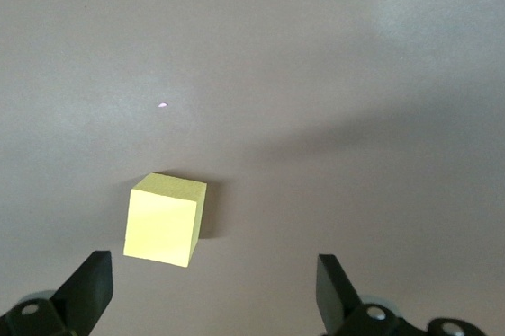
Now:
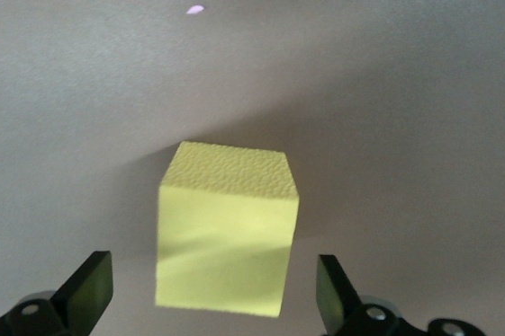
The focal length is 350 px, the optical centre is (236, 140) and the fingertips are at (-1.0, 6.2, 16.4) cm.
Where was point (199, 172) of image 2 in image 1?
[153, 187]
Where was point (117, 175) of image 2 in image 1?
[112, 189]
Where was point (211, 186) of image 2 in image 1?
[156, 192]
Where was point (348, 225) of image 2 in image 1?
[247, 230]
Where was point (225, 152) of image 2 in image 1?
[172, 179]
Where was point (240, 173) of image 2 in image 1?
[175, 189]
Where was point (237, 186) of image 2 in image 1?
[169, 194]
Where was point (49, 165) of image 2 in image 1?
[76, 181]
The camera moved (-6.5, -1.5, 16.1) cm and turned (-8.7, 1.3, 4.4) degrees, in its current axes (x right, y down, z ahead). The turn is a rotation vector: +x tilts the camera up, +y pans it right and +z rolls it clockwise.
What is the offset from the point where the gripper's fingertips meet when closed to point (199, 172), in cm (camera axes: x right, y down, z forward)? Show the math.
Match in image 1: (153, 187)
Lens distortion: small
Corrected for the turn = (153, 187) rotated by (8.7, -1.3, -4.4) degrees = (147, 140)
Parallax in x = 147 - 199 = -52 px
Pixels from centre = 147 - 236 = -89 px
Depth = (focal length × move right - pixels from centre × move ahead) / parallax = (350 × (-6.5) - (-89) × 16.1) / (-52) = (-2275 - (-1432.9)) / (-52) = -842.1 / (-52) = 16.2 cm
Right of the camera = (x - centre x) × depth / focal length = (199 - 236) × 16.2 / 350 = -1.7 cm
Down from the camera = (y - centre y) × depth / focal length = (172 - 140) × 16.2 / 350 = 1.5 cm
From the fingertips = (right, down, depth) - fingertips = (-1.7, 1.5, 16.2) - (-1.0, 6.2, 16.4) = (-0.7, -4.7, -0.2) cm
Between the fingers? no
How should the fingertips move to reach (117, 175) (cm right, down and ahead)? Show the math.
Match in image 1: (112, 189)
Lens distortion: small
Corrected for the turn = (112, 189) rotated by (8.7, -1.3, -4.4) degrees = (107, 145)
Parallax in y = 145 - 175 = -30 px
Pixels from centre = 145 - 140 = 5 px
Depth = (focal length × move down - pixels from centre × move ahead) / parallax = (350 × (-1.5) - 5 × 16.1) / (-30) = (-525 - 80.5) / (-30) = -605.5 / (-30) = 20.2 cm
Right of the camera = (x - centre x) × depth / focal length = (117 - 236) × 20.2 / 350 = -6.9 cm
Down from the camera = (y - centre y) × depth / focal length = (175 - 140) × 20.2 / 350 = 2.0 cm
From the fingertips = (right, down, depth) - fingertips = (-6.9, 2.0, 20.2) - (-1.0, 6.2, 16.4) = (-5.9, -4.2, 3.8) cm
Between the fingers? no
